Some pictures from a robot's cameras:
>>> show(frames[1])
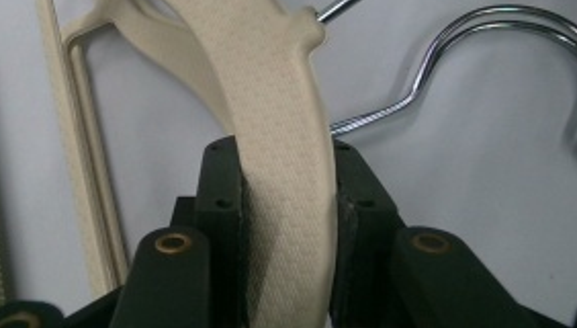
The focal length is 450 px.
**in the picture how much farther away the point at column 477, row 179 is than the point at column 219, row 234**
Close to 2.2in.

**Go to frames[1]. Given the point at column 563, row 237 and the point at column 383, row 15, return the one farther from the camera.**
The point at column 383, row 15 sits farther back.

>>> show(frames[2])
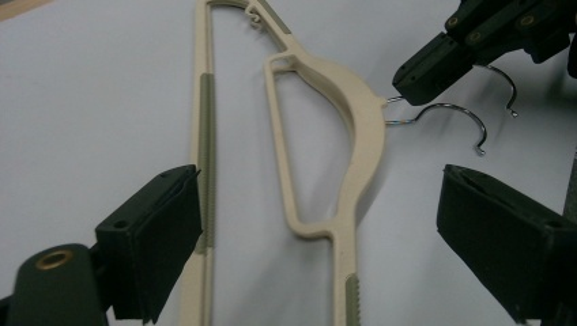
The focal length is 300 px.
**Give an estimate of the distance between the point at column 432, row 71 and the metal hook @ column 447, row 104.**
Roughly 2.6in in a straight line.

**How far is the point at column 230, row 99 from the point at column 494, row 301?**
It comes to 8.2in.

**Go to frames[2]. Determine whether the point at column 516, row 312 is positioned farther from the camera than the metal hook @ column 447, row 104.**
No.

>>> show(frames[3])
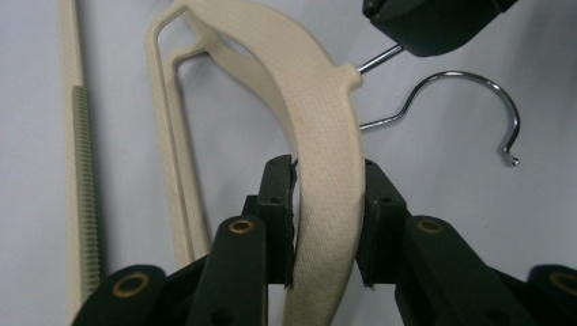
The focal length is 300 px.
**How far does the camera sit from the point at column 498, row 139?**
Approximately 4.9in.

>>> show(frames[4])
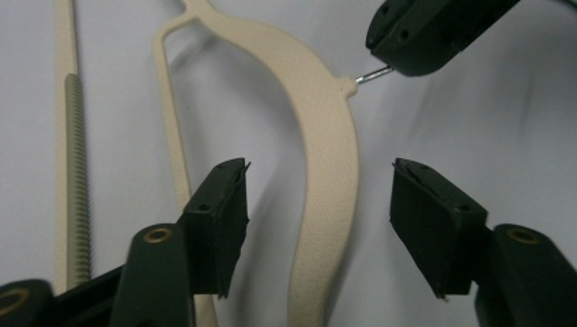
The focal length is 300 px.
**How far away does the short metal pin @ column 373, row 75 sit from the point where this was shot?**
Estimated at 5.5in.

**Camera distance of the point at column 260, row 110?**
It's roughly 5.6in from the lens.

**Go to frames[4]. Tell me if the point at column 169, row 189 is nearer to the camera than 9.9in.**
Yes.

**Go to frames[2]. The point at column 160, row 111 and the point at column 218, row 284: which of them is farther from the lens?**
The point at column 160, row 111 is more distant.

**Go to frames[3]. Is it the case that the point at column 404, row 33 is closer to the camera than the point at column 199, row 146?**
Yes.

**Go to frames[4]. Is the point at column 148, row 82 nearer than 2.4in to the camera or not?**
No.

